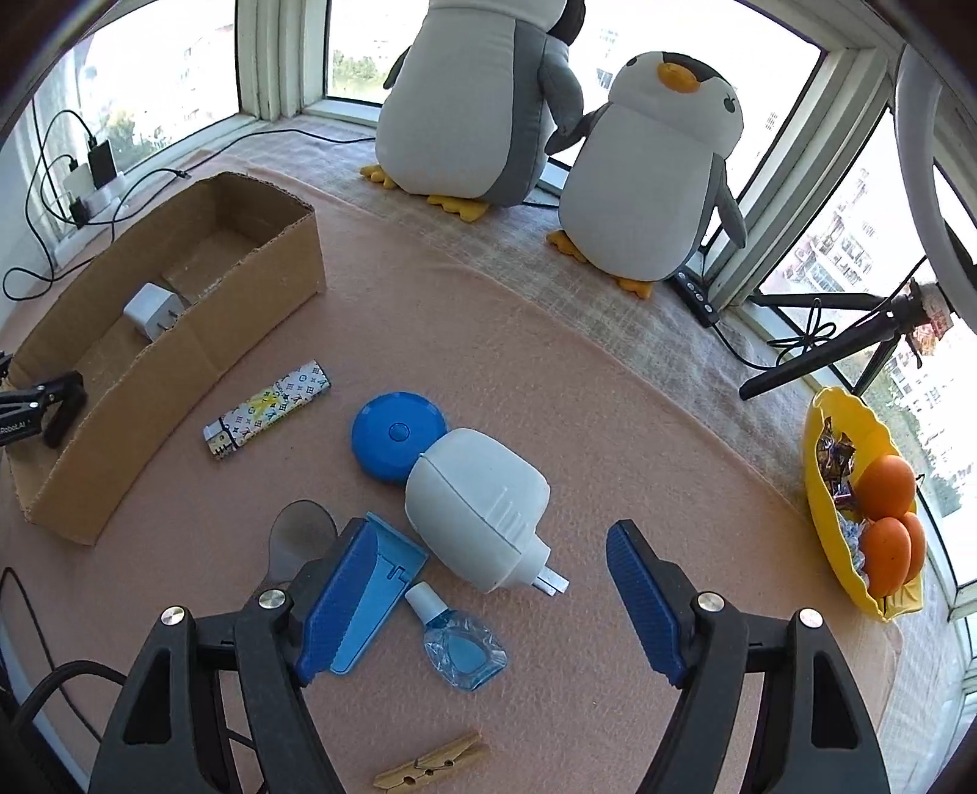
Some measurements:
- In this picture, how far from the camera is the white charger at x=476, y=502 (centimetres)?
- 13.8 centimetres
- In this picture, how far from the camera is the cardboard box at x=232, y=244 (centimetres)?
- 23.8 centimetres
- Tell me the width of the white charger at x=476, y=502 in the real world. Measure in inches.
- 2.1 inches
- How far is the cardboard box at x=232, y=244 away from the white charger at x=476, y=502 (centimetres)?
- 29.9 centimetres
